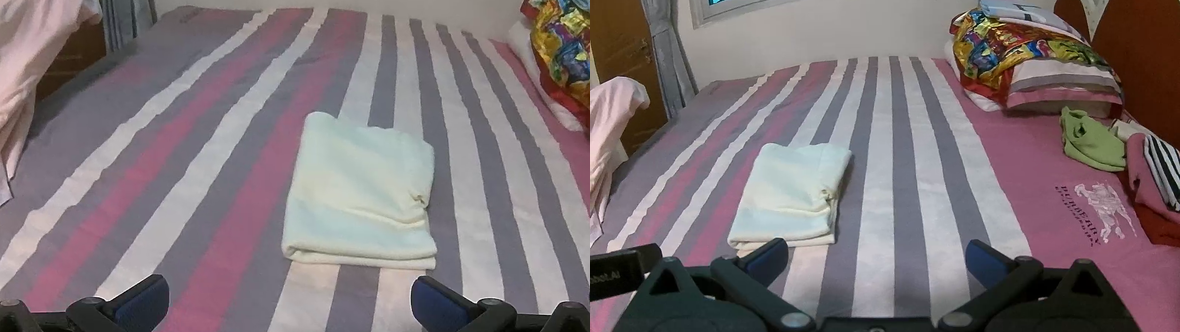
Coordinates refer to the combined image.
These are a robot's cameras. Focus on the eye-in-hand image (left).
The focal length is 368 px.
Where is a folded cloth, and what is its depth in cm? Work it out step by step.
Pixel: (361, 195)
Edge pixels: (291, 184), (429, 201)
Span in the image = √((429 - 291)² + (201 - 184)²) = 139 px
Physical span ≈ 18.5 cm
Distance from the camera = focal length · physical span / span in the image = 368 · 18.5 / 139 = 49.0 cm
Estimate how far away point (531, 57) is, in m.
0.848
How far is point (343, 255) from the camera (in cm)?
42.3
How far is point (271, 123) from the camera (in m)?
0.651
